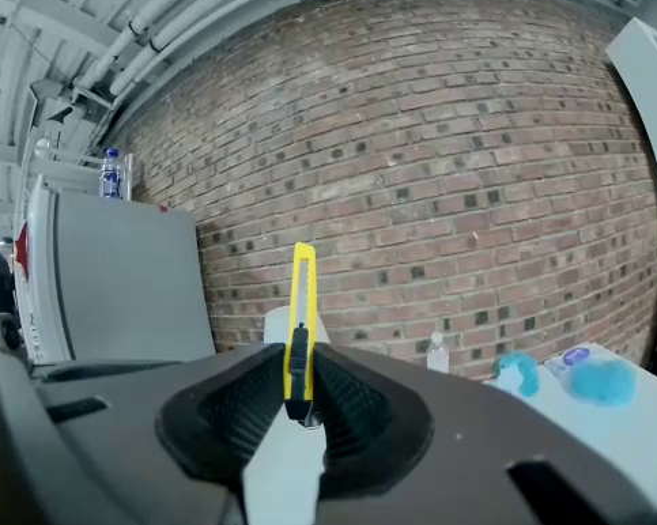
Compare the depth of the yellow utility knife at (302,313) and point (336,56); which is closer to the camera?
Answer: yellow utility knife at (302,313)
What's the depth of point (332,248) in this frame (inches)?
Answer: 25.6
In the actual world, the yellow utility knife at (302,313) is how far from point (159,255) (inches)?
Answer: 26.2
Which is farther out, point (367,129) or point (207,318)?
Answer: point (207,318)
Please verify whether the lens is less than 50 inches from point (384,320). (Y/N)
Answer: Y
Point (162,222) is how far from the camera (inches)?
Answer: 21.7
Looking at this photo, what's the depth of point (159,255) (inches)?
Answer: 21.1
